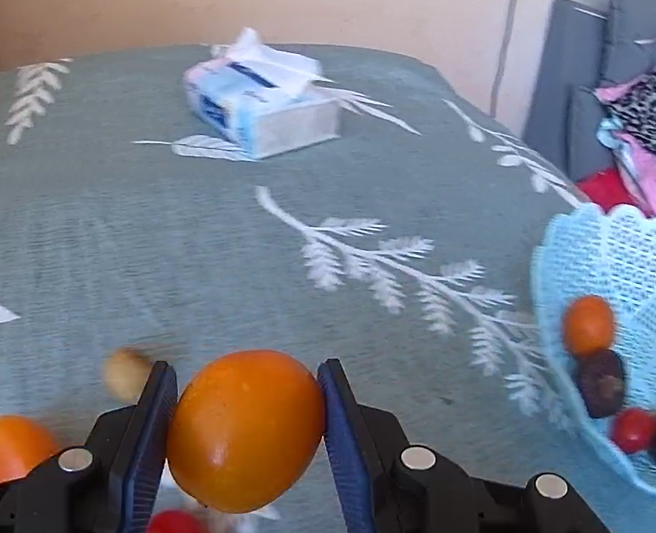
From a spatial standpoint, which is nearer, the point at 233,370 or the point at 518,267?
the point at 233,370

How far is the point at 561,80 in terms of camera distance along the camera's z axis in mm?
1337

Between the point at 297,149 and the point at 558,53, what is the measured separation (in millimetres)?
1403

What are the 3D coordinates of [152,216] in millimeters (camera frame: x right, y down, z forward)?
(-120, -35, 295)

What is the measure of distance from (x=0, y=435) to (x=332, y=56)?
21.57 inches

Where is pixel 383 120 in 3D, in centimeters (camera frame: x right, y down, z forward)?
(6.1, -15.0, 45.5)

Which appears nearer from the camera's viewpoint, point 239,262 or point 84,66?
point 239,262

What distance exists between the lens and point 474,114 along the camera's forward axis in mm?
512

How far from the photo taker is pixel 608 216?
0.28 meters

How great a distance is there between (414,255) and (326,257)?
0.06 metres

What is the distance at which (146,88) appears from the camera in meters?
0.43

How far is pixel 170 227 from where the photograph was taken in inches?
11.43

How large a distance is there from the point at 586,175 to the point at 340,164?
1.35 meters

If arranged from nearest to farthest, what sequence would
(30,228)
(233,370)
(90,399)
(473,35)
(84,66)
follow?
(233,370) < (90,399) < (30,228) < (84,66) < (473,35)

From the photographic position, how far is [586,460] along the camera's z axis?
20.4 centimetres

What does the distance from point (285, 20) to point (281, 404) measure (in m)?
1.16

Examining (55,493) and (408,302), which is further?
(408,302)

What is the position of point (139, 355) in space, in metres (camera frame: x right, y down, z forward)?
(-0.086, 0.042, 0.196)

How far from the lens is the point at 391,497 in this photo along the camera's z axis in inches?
2.95

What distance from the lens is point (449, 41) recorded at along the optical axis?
124.6 centimetres

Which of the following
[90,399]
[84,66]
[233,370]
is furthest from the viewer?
[84,66]

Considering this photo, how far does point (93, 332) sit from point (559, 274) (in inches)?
11.02

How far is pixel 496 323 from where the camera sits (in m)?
0.27
